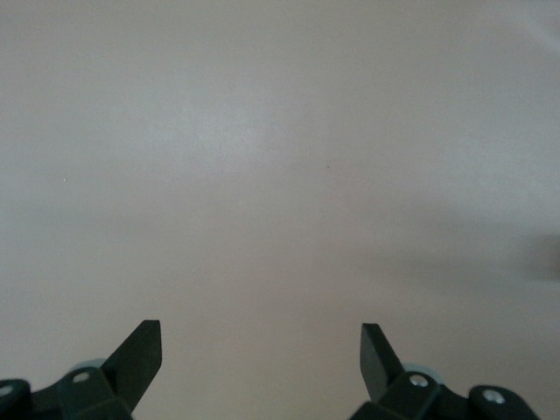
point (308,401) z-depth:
0.66 meters.
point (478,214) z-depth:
0.57 meters.
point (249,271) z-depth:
0.64 meters.
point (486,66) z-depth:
0.54 meters.
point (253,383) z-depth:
0.66 meters.
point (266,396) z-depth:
0.66 meters.
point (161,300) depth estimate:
0.66 meters.
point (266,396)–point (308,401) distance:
0.08 meters.
